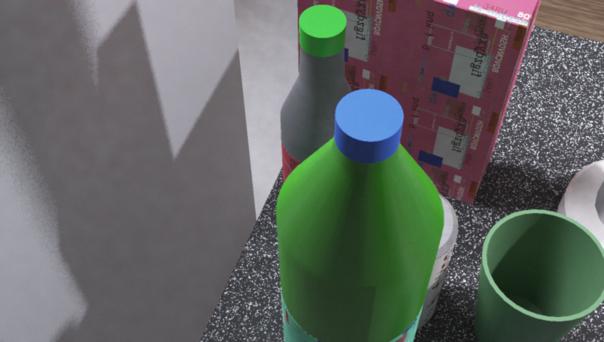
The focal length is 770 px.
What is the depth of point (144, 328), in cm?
98.4
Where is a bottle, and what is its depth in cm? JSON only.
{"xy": [357, 231], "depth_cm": 36.2}
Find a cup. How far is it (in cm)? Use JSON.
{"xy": [537, 278], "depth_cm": 59.8}
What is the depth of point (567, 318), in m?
0.500
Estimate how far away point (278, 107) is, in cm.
157.9
